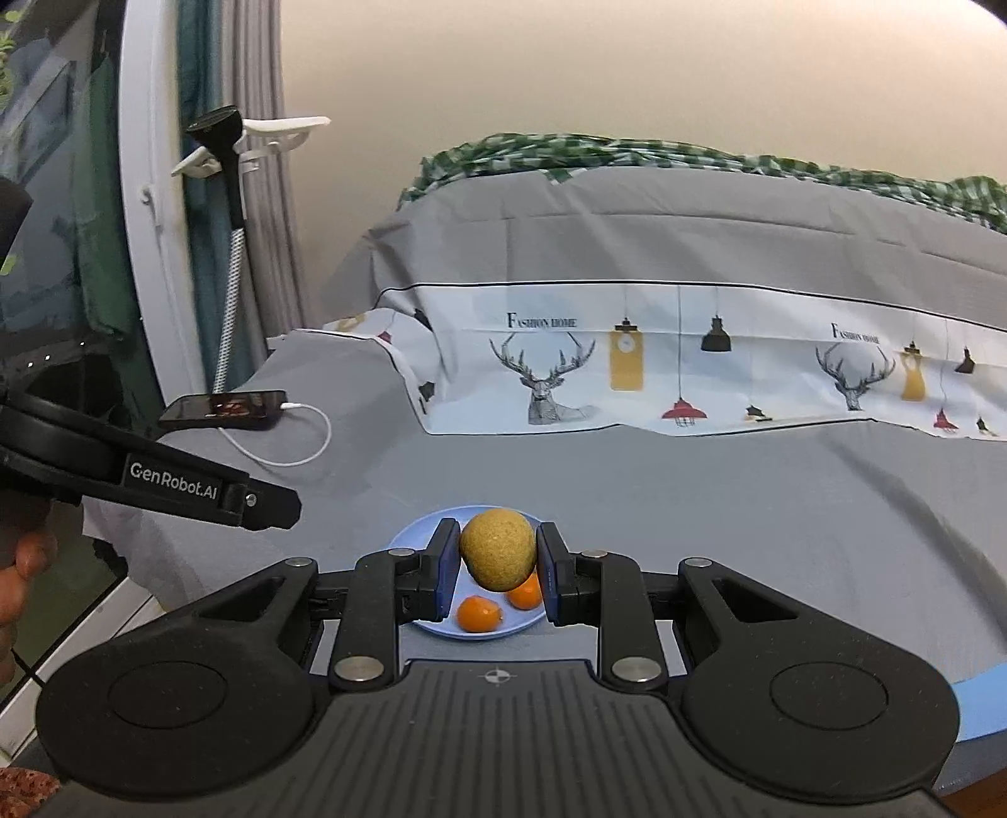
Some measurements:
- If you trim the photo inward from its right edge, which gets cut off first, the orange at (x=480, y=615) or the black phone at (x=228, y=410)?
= the orange
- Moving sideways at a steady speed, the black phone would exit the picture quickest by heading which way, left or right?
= left
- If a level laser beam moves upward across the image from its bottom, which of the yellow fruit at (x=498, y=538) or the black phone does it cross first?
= the yellow fruit
